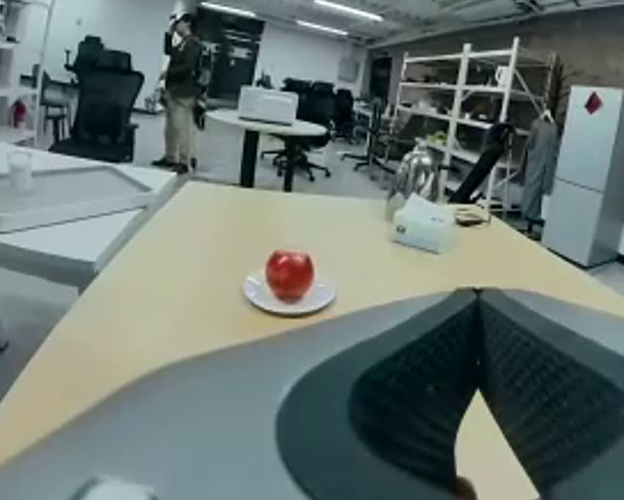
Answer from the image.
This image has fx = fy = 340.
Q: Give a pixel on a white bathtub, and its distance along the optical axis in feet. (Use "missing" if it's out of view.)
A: missing
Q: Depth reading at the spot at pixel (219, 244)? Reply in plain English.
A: From where the picture was taken, the spot at pixel (219, 244) is about 2.6 ft away.
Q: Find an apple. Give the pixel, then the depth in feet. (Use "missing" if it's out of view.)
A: (290, 274), 1.9 ft
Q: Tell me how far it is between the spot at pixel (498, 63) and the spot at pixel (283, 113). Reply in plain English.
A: The spot at pixel (498, 63) and the spot at pixel (283, 113) are 8.8 ft apart.
